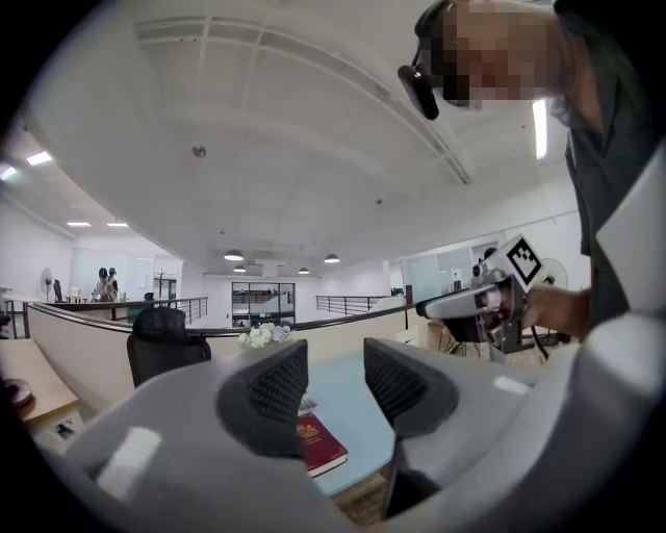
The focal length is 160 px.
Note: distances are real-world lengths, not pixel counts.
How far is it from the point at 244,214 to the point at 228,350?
3.980 metres

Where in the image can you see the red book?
[317, 443]

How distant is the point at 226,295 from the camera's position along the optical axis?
19.925 feet

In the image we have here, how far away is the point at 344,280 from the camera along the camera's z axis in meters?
6.365

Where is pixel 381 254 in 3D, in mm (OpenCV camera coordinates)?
(1447, -226, 4674)

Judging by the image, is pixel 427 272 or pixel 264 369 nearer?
pixel 264 369

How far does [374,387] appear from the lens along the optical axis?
8.5cm

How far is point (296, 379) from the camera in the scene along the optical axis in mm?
88

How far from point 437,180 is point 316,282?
607.4 cm

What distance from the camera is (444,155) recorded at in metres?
2.085

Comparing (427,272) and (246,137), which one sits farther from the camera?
(427,272)

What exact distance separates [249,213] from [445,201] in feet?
16.371

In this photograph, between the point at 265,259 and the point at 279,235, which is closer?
the point at 279,235

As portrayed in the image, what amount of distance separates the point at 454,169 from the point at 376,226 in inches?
108.47

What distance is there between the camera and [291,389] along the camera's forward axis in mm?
81

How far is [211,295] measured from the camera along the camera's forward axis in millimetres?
5640

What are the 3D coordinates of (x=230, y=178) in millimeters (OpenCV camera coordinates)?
(-2062, -1659, 2546)

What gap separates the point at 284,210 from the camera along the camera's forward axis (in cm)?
392.9
